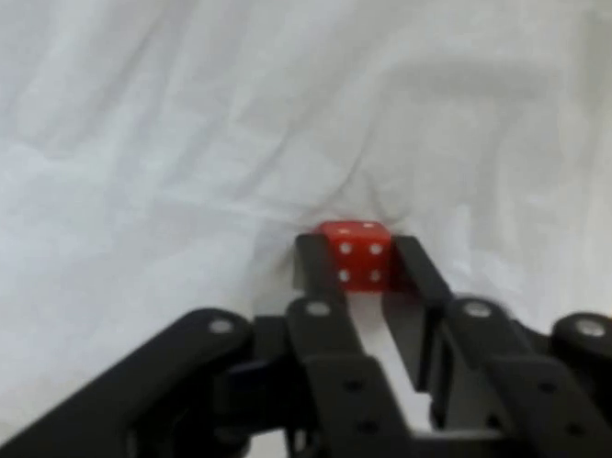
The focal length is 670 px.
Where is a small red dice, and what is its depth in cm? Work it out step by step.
Location: (361, 239)
Edges: (355, 221), (355, 291)
Apparent size = 291 - 221 = 70 px
True size ≈ 1.7 cm
Depth = focal length × true size / apparent size = 670 × 1.7 / 70 = 16.3 cm
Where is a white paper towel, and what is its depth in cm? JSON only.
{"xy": [226, 60], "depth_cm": 16.3}
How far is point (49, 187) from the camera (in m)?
0.169
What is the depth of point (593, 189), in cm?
16.7
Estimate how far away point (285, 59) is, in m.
0.163
